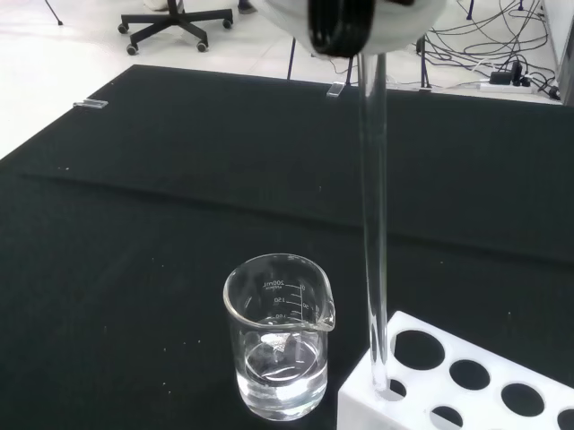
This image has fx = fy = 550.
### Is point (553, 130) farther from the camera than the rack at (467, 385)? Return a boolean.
True

